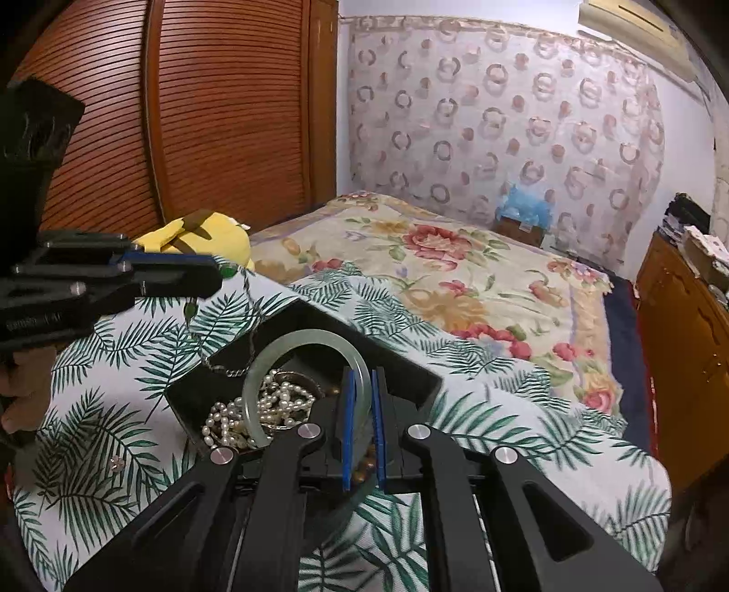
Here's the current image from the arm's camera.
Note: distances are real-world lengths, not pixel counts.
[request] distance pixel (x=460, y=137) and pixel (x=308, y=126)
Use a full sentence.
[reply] The actual distance between pixel (x=460, y=137) and pixel (x=308, y=126) is close to 107.7 centimeters.
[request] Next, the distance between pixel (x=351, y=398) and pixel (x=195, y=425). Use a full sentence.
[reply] The straight-line distance between pixel (x=351, y=398) and pixel (x=195, y=425) is 14.6 centimeters.
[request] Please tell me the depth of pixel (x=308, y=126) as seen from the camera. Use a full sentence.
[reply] The picture puts pixel (x=308, y=126) at a depth of 107.5 centimeters.
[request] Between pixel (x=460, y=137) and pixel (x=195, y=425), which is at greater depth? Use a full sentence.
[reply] Between pixel (x=460, y=137) and pixel (x=195, y=425), the one lying at greater depth is pixel (x=460, y=137).
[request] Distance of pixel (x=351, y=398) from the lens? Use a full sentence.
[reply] In this image, the depth of pixel (x=351, y=398) is roughly 10.1 centimeters.
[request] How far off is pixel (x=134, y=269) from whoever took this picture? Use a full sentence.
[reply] Pixel (x=134, y=269) is at a depth of 9.0 centimeters.
